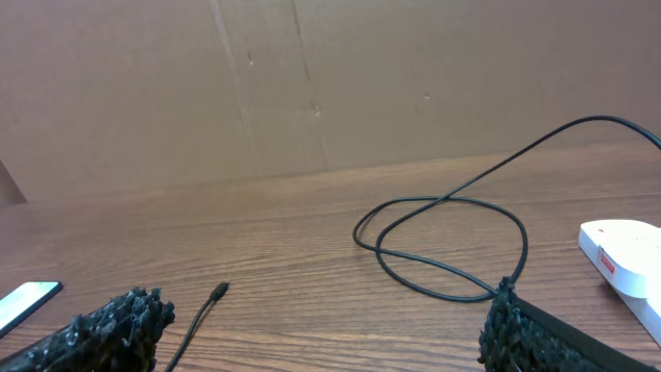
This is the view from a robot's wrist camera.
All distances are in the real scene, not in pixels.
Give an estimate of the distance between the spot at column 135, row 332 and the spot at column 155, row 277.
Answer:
42.0 centimeters
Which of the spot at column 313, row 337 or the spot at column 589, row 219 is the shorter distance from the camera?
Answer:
The spot at column 313, row 337
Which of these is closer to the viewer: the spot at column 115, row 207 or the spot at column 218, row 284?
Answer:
The spot at column 218, row 284
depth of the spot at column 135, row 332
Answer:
8.1 centimeters
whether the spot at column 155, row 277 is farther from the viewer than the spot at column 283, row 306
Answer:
Yep
